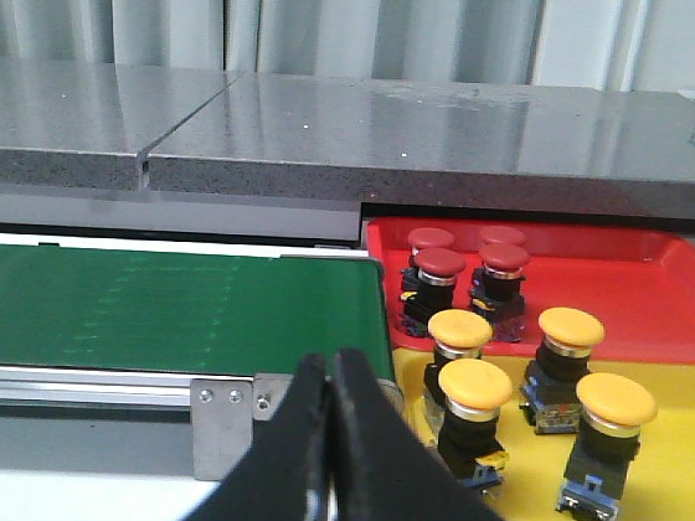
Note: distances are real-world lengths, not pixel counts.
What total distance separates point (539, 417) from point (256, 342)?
0.186 meters

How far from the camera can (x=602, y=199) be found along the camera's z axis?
2.014 ft

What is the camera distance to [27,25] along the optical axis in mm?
1153

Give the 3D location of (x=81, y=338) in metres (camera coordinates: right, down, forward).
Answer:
(-0.152, 0.044, 0.349)

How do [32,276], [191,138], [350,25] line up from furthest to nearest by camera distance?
1. [350,25]
2. [191,138]
3. [32,276]

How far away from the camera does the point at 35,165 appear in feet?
1.987

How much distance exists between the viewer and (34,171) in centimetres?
60.9

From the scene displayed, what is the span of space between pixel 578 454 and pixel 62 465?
28.5 cm

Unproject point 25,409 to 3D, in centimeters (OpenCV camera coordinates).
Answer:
(-20.6, 9.5, 39.3)

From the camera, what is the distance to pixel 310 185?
0.615 m

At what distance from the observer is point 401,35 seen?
1.188 metres

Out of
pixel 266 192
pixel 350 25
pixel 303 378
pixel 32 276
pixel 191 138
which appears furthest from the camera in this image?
pixel 350 25

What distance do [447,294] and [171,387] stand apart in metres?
0.214

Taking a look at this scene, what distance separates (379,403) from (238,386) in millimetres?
247

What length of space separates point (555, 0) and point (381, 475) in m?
1.212

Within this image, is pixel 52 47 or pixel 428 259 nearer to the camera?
pixel 428 259

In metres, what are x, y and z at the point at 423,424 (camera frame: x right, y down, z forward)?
(0.049, 0.106, 0.403)

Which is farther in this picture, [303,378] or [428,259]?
[428,259]

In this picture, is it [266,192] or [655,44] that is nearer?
[266,192]

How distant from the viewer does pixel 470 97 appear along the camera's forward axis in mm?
1012

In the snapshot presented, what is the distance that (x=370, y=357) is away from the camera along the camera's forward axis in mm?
352

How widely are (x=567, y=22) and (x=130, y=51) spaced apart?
82.9cm

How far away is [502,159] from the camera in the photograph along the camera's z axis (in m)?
0.653
